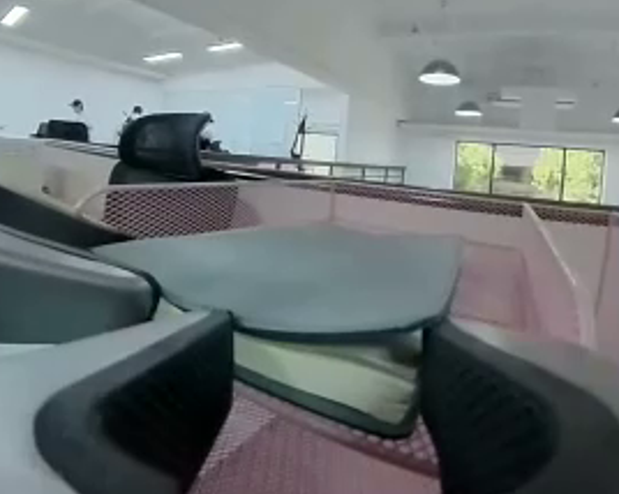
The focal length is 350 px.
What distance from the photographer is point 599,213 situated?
522 mm

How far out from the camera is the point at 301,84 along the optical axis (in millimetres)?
5037

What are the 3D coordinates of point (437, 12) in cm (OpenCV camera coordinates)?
(178.9, -316.1, 387.0)

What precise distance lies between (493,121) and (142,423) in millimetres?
6640

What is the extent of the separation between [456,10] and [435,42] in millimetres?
722

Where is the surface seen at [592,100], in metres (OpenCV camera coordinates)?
(4.805, -2.194, 4.453)

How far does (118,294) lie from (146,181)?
94.7 centimetres

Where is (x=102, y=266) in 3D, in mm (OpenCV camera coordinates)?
(-65, 9, 105)

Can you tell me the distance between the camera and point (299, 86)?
5050 millimetres

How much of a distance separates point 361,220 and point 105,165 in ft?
3.613

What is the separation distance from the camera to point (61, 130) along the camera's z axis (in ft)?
7.427

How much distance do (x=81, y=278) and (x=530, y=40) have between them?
5.694 m

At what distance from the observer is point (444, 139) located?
5.888 metres

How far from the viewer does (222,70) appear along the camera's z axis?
16.825ft

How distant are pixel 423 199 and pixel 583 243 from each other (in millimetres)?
320

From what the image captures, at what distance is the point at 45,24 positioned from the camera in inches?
150.96

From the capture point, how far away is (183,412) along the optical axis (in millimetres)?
87

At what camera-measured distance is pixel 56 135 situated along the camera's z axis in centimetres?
224.3
